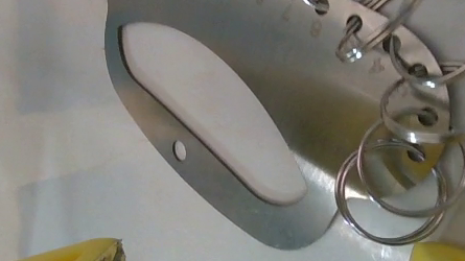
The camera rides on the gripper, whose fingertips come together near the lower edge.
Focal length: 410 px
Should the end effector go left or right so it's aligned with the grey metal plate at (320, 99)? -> Right.
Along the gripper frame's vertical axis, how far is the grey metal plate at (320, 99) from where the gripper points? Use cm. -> 2.7 cm up.
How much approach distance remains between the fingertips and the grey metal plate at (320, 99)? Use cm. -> Roughly 2.9 cm.
